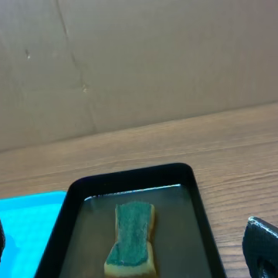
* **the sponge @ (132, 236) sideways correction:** Right by 1.1 cm.
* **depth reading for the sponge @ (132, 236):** 28.8 cm.
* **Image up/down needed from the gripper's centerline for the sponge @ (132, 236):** Down.
